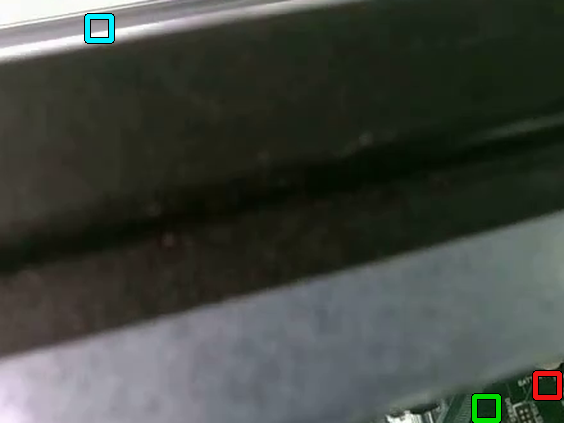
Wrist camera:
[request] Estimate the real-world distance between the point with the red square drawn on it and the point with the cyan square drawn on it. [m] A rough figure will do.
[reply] 0.22 m
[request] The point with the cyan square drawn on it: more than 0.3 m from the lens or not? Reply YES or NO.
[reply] NO
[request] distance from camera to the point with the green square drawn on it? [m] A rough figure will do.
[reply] 0.18 m
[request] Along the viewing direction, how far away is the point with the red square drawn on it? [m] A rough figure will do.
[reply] 0.18 m
